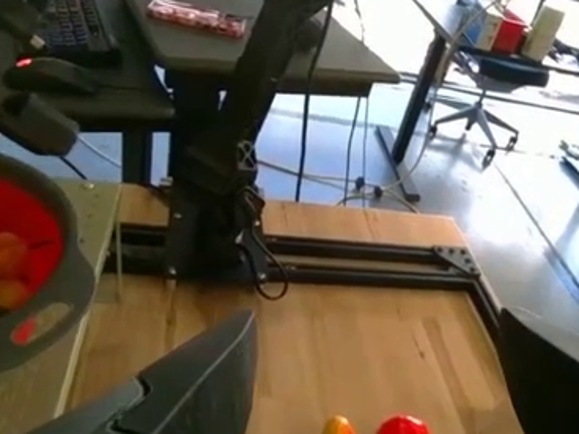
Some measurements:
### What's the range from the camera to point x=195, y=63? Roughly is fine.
about 83 cm

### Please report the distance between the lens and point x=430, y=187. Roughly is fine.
about 273 cm

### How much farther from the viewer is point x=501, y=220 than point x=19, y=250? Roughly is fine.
about 224 cm

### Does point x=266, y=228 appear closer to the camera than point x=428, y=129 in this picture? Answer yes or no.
yes

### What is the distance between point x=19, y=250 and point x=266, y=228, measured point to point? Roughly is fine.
about 43 cm

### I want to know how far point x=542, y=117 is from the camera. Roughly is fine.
about 388 cm

